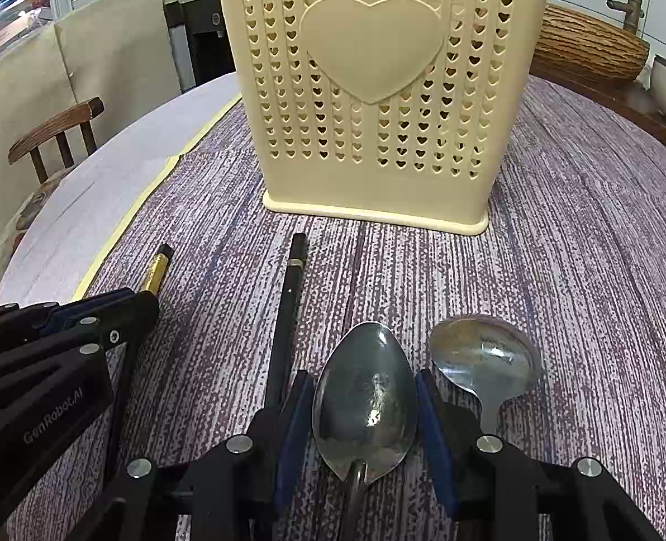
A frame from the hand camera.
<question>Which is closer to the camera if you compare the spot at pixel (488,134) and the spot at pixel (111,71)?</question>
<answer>the spot at pixel (488,134)</answer>
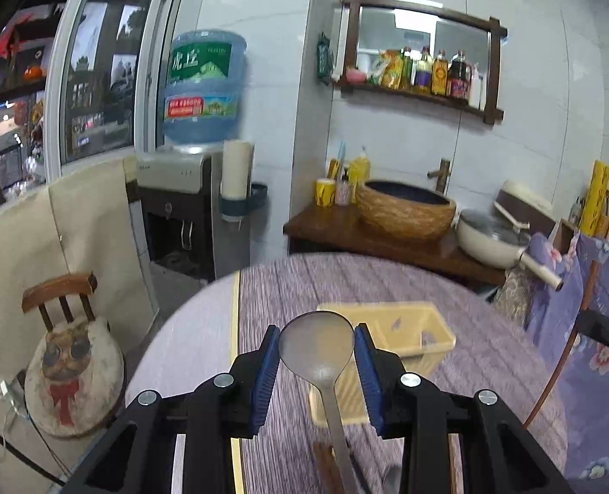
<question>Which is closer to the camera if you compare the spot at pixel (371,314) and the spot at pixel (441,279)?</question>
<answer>the spot at pixel (371,314)</answer>
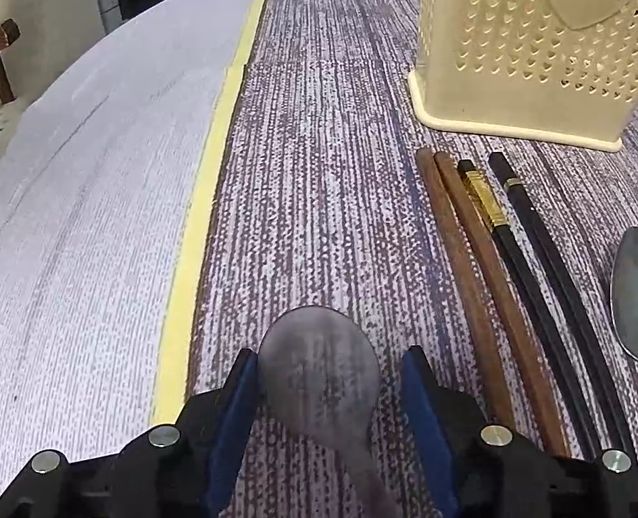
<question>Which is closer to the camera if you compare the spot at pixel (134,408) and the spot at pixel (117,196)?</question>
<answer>the spot at pixel (134,408)</answer>
